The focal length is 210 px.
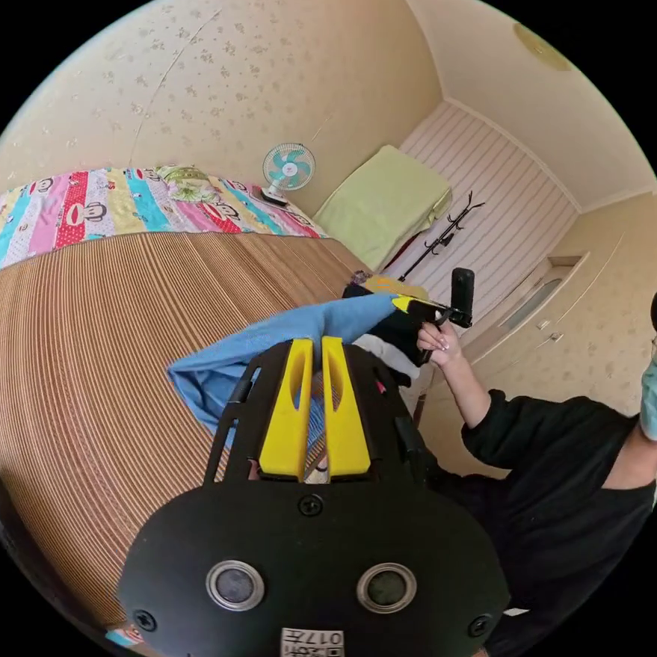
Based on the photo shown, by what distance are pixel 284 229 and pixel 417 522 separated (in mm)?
1306

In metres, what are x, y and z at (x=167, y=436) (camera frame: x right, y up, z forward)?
(-0.250, -0.165, 0.243)

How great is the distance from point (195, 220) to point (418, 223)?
2251 mm

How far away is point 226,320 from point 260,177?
1.585m

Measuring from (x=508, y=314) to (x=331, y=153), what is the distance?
2661 mm

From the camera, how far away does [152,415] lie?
247 millimetres

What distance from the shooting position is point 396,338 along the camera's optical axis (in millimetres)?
675

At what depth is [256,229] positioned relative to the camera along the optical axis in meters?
0.946

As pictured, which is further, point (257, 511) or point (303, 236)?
point (303, 236)

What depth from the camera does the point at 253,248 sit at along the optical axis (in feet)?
2.631

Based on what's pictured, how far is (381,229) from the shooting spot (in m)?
2.163

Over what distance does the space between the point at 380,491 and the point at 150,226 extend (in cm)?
87.5

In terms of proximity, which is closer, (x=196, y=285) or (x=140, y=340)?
(x=140, y=340)

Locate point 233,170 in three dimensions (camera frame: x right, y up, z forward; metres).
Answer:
(-0.684, 1.180, 1.229)

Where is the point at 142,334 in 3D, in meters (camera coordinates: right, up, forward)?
(-0.366, -0.005, 0.320)

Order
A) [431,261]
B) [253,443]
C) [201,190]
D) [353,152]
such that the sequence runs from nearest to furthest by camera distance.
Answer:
[253,443]
[201,190]
[353,152]
[431,261]

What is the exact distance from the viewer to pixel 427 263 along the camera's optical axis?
8.188ft

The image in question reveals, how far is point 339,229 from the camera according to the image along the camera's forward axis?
2.338m

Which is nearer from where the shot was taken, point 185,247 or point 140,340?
point 140,340

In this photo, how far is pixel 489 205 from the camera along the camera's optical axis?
1.959m

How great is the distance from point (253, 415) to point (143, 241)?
28.44 inches

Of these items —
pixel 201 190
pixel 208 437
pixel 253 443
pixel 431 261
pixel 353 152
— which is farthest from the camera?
pixel 431 261

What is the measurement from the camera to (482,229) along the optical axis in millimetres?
2078
